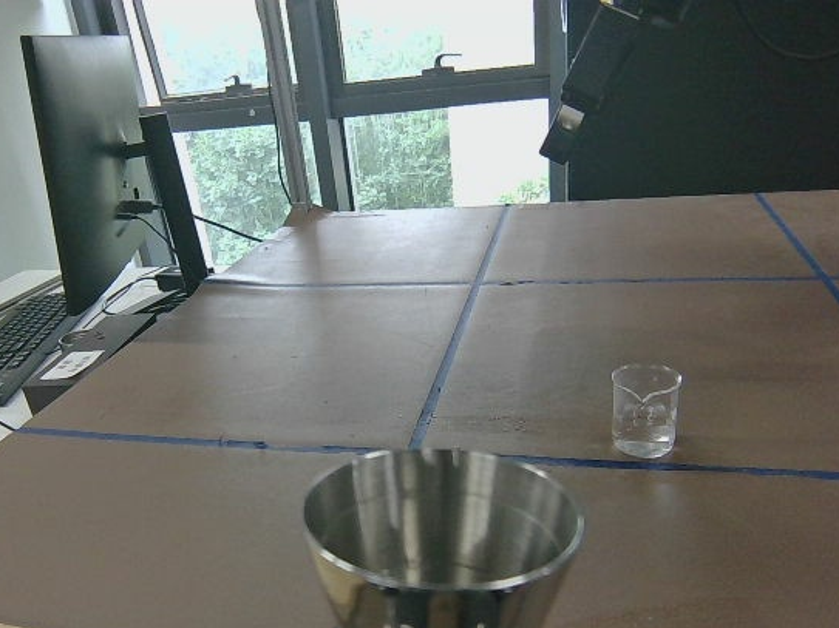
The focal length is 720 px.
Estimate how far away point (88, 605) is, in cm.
47.2
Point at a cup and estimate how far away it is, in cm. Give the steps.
Position in the image: (646, 431)
Edges: (614, 411), (675, 411)
Size in the image = 675 - 614 = 61 px
Physical size ~ 4.4 cm
Depth = focal length * physical size / size in the image = 720 * 4.4 / 61 = 51.9 cm
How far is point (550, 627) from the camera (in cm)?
41.3
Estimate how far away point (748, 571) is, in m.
0.434
